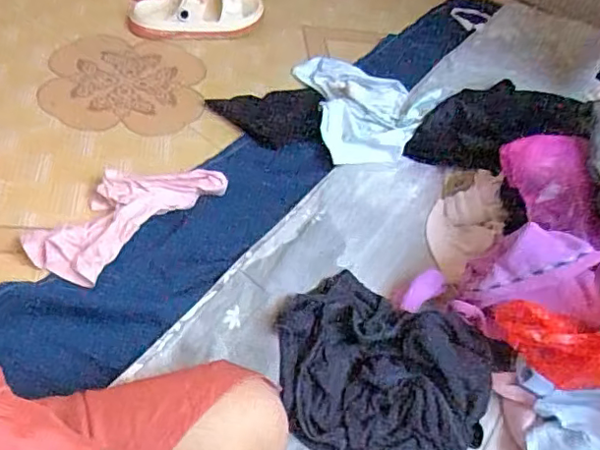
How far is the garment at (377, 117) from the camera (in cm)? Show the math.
Edge pixels: (309, 88), (441, 89)
Physical size ≈ 23.3 cm
Size in the image = √((441 - 309)² + (89 - 88)²) = 132 px
Focal length ≈ 560 px
Depth = focal length × physical size / size in the image = 560 × 23.3 / 132 = 98.8 cm
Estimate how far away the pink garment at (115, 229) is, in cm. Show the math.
Edge pixels: (53, 275), (205, 169)
Physical size ≈ 25.9 cm
Size in the image = √((205 - 53)² + (275 - 169)²) = 185 px
Depth = focal length × physical size / size in the image = 560 × 25.9 / 185 = 78.4 cm
